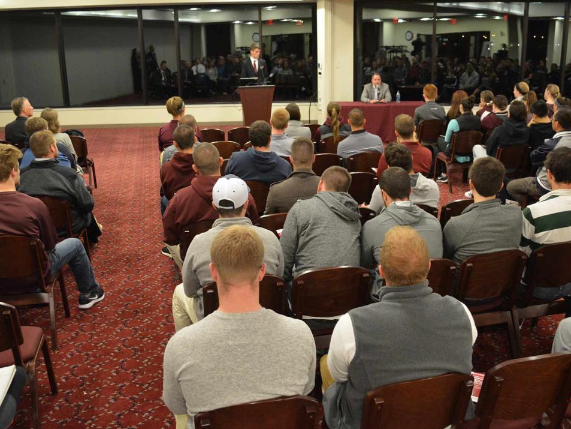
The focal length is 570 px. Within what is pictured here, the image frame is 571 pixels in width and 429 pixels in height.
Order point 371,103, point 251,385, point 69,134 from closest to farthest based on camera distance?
point 251,385
point 69,134
point 371,103

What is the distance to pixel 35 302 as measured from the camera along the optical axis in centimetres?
395

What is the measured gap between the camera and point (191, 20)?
50.1 ft

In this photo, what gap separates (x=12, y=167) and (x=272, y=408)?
291 cm

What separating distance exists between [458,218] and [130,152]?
29.4 feet

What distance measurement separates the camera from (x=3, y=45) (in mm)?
15286

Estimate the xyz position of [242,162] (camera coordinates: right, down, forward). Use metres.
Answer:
(-0.39, -0.47, 5.22)

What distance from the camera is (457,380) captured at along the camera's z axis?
208cm

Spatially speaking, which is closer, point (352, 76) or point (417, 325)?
point (417, 325)

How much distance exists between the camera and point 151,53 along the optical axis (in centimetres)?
1497

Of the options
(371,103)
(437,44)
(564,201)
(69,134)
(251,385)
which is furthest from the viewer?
(437,44)

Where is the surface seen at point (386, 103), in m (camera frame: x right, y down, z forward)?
(2.07, -2.27, 11.60)

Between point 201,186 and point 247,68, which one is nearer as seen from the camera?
point 201,186

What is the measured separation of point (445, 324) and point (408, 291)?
0.18 meters

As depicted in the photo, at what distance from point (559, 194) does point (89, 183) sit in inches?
268

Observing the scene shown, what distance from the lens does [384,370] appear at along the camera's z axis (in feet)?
6.90

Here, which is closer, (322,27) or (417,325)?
(417,325)

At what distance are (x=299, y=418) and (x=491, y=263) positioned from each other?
177 centimetres

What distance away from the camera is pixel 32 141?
4.79 m

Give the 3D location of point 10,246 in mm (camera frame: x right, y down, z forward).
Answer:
(-1779, 206, 3753)

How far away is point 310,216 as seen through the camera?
3.37m

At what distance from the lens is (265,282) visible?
2950 millimetres

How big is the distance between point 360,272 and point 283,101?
12557 mm
